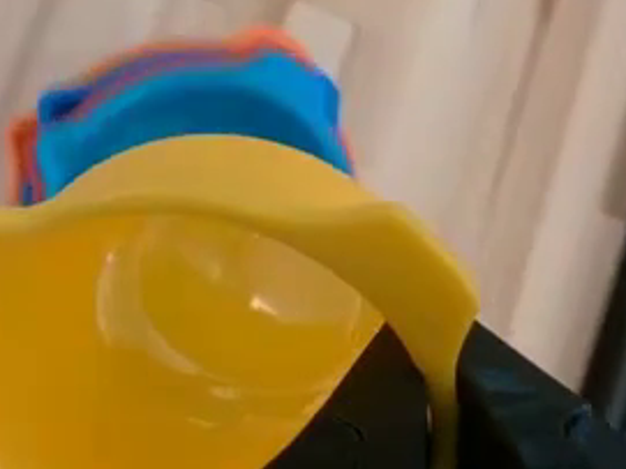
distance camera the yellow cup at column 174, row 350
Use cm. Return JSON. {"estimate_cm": 13.0}
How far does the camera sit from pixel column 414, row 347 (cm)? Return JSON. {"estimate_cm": 8.8}
